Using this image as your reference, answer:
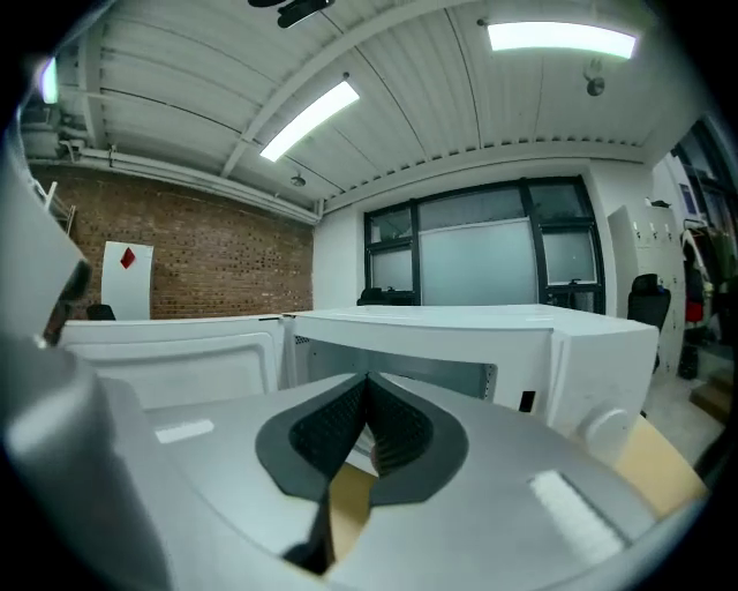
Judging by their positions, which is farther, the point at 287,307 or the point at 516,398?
the point at 287,307

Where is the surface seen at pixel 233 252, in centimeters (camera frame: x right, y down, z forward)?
(-207.5, -61.2, 223.7)

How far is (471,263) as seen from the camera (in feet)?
7.24

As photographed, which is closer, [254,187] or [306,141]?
[306,141]

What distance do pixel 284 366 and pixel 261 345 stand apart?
0.177 ft

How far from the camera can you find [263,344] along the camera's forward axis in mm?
232

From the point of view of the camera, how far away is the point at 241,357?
0.21 m

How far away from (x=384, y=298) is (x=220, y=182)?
284.1cm

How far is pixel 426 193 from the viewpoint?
2441 millimetres

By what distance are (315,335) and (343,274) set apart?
2.83 m

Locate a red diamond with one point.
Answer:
(127, 260)

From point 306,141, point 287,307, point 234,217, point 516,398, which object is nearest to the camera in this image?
point 516,398

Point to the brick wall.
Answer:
(185, 266)

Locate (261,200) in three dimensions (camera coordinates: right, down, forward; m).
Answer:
(-1.686, -1.432, 2.279)

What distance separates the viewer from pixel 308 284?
3.38 metres

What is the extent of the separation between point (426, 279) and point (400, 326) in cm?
253.6

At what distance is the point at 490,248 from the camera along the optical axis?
2.05m

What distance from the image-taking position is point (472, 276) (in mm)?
2201

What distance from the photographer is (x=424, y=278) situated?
2.57 m
